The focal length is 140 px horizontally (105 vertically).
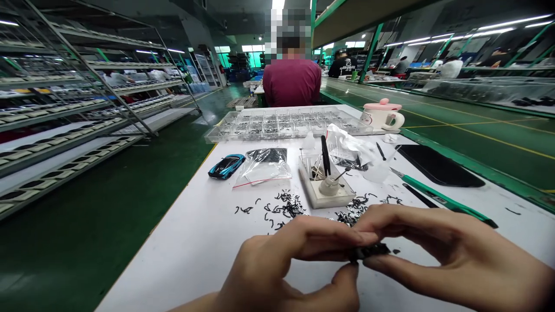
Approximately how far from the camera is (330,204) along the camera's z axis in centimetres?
21.4

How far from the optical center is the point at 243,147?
1.334ft

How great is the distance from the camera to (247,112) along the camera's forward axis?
0.639m

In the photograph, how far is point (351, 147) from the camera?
303mm

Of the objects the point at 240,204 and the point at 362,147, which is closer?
the point at 240,204

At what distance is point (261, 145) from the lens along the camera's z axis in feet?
1.361

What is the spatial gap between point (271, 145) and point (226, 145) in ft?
0.463

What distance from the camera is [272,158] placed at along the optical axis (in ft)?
1.096

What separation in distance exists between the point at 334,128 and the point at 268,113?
0.405 meters

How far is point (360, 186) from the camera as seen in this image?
268 mm

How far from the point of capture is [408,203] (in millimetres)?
237

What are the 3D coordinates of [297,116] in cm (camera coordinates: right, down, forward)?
(6.5, -22.7, 60.0)

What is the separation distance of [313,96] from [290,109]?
1.735ft

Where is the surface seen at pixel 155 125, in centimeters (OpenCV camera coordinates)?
(-181.3, -56.5, 196.1)

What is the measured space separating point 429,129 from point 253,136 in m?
0.626

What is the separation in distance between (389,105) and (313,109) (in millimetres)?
288

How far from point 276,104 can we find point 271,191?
3.319ft

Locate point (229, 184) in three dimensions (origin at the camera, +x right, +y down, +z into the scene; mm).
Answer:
(-109, 77, 280)

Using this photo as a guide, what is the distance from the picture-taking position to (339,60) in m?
2.322
